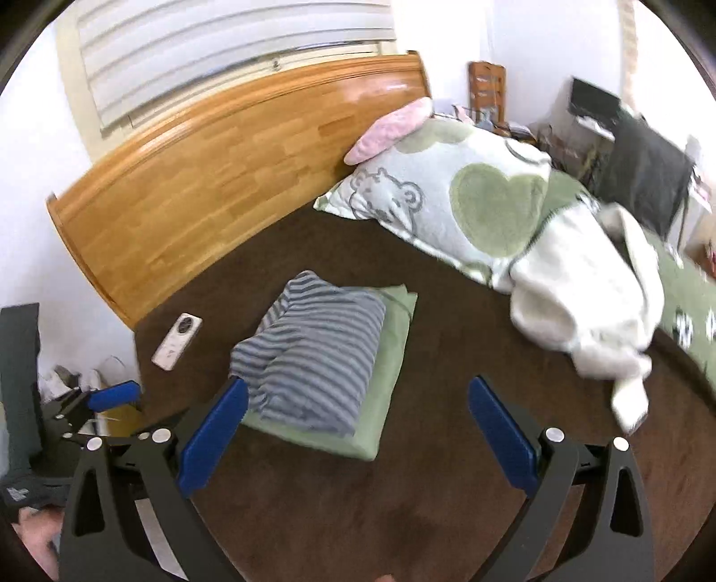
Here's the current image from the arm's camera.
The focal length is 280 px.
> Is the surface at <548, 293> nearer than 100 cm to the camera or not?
yes
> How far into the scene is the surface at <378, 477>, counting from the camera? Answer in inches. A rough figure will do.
14
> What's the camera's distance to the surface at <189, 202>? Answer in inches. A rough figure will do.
24
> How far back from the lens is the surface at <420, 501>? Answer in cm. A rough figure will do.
33
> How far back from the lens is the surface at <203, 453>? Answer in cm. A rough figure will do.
7
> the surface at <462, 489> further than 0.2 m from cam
yes
